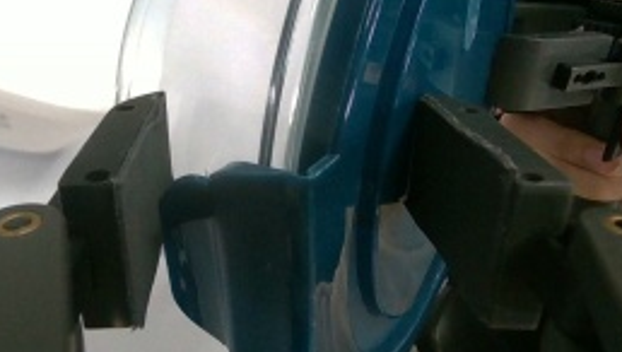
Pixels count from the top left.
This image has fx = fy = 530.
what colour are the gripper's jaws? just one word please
black
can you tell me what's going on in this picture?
two dark gripper jaws are positioned on either side of a clear container with a glossy lid, which has a flap sticking out between them. part of a person's hand shows at the right edge, and the background on the left is pale and blurry.
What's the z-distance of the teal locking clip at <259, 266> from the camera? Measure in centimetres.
Around 8.9 cm
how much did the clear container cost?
i can't tell its price from the photo.
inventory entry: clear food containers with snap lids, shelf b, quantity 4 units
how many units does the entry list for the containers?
the entry lists 4 units.
